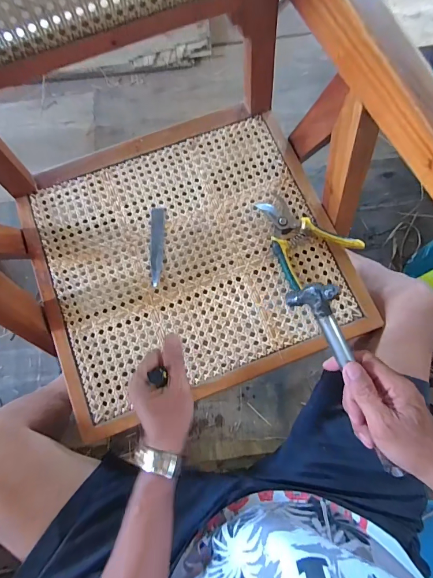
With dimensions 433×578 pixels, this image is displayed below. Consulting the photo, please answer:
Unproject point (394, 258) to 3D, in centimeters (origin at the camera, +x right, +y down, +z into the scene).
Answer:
(55.1, -9.4, 102.7)

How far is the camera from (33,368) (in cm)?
99.6

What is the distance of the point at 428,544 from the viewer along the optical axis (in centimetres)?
58.7

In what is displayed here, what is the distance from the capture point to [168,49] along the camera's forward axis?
1.187 metres

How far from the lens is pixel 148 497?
1.204 feet

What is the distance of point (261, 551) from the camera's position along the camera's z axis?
32.2cm

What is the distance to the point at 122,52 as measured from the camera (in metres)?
1.166

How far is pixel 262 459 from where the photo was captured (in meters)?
0.573

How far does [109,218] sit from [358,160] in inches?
16.15

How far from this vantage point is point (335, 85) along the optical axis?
0.431 meters

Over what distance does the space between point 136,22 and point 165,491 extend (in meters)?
0.579

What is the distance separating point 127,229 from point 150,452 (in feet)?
1.195

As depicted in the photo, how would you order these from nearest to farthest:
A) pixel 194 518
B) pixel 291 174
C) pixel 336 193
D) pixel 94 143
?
pixel 194 518
pixel 336 193
pixel 291 174
pixel 94 143

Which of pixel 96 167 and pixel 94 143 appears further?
pixel 94 143

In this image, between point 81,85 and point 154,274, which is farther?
point 81,85

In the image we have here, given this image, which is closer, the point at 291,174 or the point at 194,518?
the point at 194,518

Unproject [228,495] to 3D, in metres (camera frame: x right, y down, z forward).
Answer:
(0.018, 0.301, 0.485)

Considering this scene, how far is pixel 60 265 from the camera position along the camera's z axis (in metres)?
0.572

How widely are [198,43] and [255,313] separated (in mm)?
1144

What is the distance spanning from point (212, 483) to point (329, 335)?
325 millimetres

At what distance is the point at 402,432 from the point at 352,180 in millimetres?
348

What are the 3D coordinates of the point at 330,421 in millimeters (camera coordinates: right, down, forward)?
(178, 207, 520)

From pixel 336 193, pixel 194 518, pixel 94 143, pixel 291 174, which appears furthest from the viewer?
pixel 94 143
